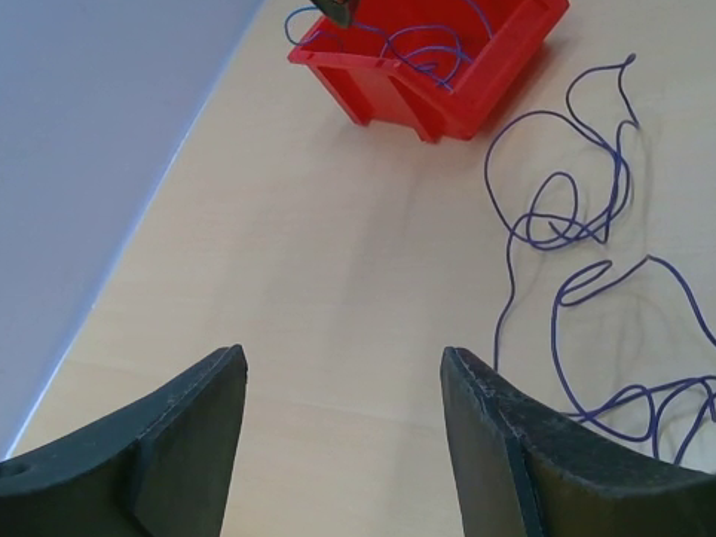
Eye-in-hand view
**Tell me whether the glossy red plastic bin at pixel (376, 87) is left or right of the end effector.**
Confirmed: right.

